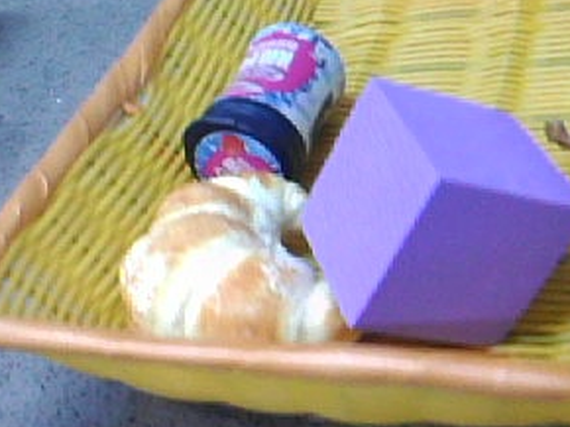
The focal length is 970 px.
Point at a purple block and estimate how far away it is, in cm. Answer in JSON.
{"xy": [441, 215], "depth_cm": 27.9}
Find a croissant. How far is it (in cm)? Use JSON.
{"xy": [211, 274], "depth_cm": 31.0}
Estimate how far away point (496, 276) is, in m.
0.301
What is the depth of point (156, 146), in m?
0.412
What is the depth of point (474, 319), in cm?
31.1
